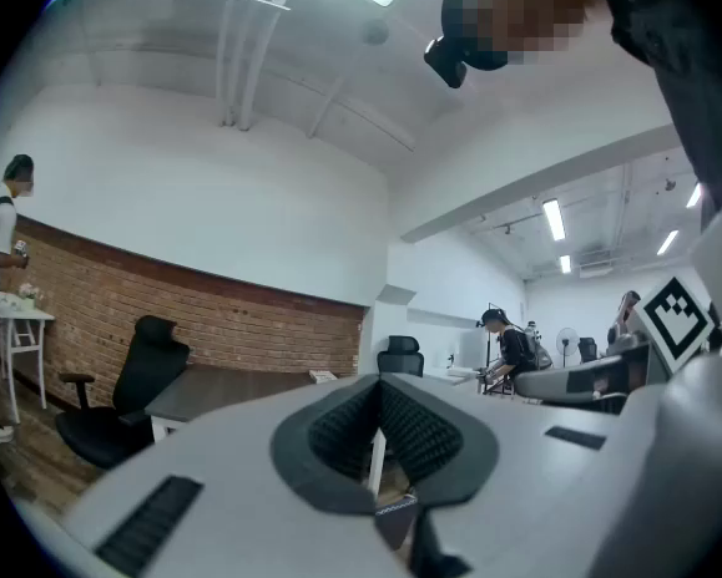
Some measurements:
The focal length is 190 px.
the desk at (227, 389)/point (370, 275) farther from lens: point (370, 275)
depth of point (314, 285): 1.5 meters
point (331, 172) observed depth: 1.7 meters
far object point (415, 237) vs point (314, 287): point (415, 237)
estimated 3D distance, point (331, 172) to the desk at (227, 389): 2.0 meters
point (292, 336) depth from viewpoint: 1.5 meters
point (415, 237) / point (322, 359) distance: 1.4 meters
